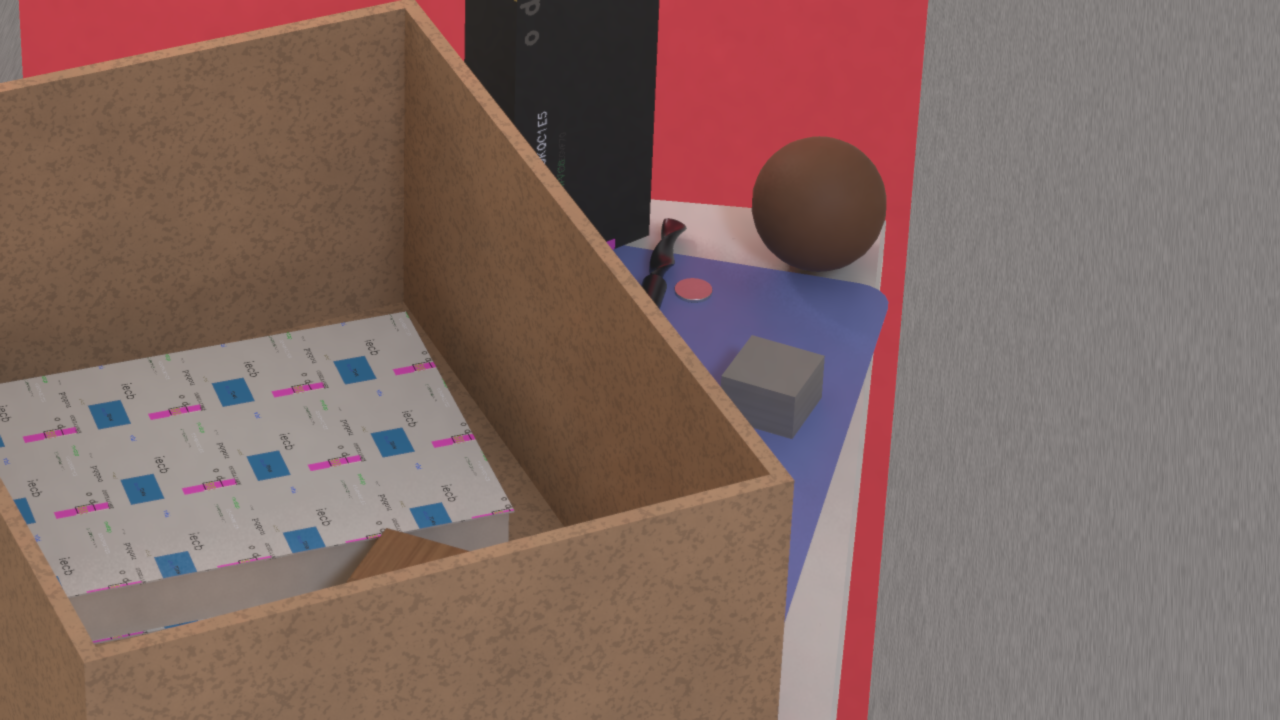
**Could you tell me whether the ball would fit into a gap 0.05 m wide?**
no

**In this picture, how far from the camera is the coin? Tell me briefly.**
Close to 2.20 m.

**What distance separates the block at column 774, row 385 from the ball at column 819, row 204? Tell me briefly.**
Close to 0.12 m.

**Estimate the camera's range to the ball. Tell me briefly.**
2.17 m, roughly.

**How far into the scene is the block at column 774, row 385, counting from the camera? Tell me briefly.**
Its depth is about 2.10 m.

